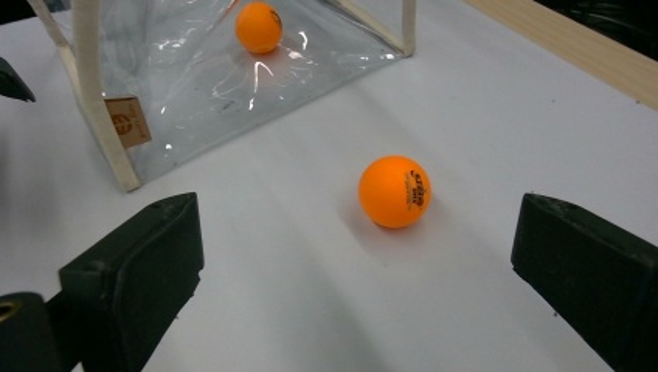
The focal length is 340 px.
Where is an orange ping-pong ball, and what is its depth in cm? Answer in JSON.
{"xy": [393, 183], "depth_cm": 17.3}
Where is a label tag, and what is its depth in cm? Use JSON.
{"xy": [124, 107], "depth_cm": 19.8}
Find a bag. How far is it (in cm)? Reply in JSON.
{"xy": [174, 89], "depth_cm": 27.7}
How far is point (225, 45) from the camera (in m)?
0.311
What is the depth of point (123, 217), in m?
0.208
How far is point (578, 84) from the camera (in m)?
0.265
